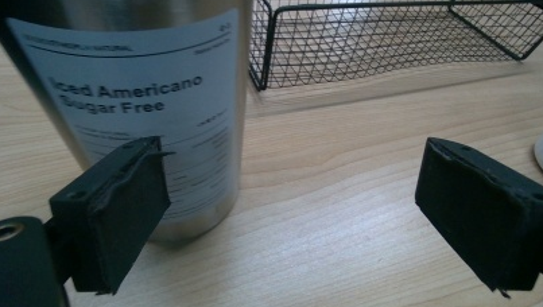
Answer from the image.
the point at (42, 12) distance from viewpoint:
70 mm
the tumbler at (142, 94) depth value:
91 mm
the point at (328, 74) depth value:
308 mm
distant one of the point at (422, 280), the point at (448, 120):
The point at (448, 120)
closest to lens, the point at (15, 158) or the point at (185, 213):
The point at (185, 213)
the point at (271, 217) observed depth:
199 mm
the tumbler at (142, 94) ↔ the point at (271, 217) distance:
131 mm
